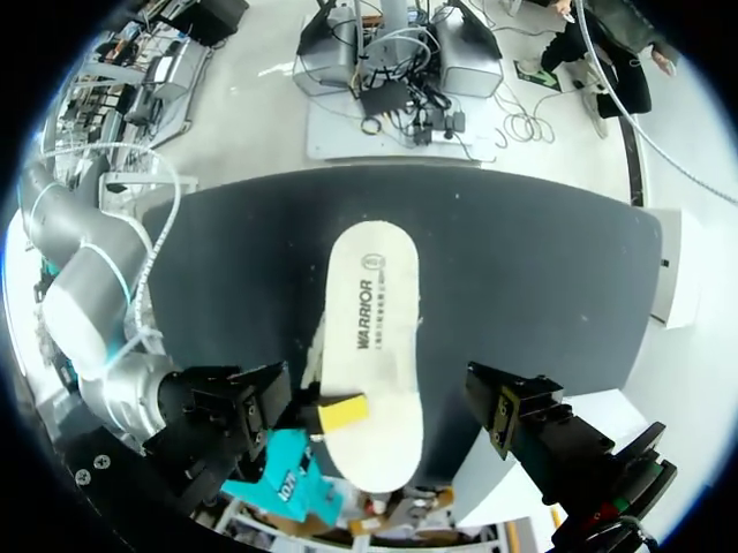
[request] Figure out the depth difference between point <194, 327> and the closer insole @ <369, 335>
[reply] 234mm
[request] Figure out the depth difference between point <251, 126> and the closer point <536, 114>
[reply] 193mm
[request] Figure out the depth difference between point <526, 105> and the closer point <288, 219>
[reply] 453mm
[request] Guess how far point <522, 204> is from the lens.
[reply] 277mm
